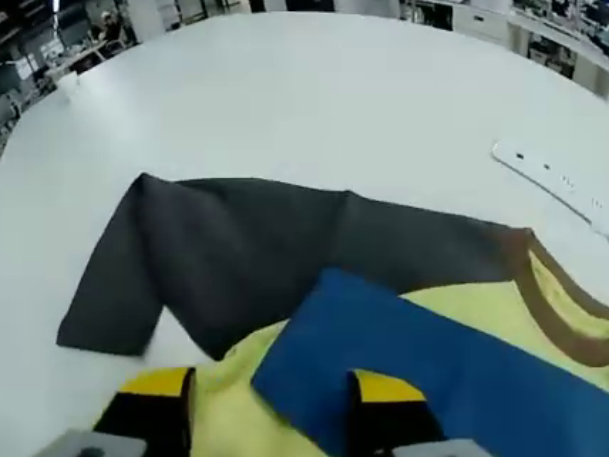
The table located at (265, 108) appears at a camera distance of 33.7 cm.
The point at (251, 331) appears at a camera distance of 15.5 cm.
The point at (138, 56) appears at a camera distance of 80.8 cm.
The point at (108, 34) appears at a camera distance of 343.0 cm.
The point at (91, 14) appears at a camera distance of 337.3 cm.
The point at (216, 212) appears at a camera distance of 20.5 cm.
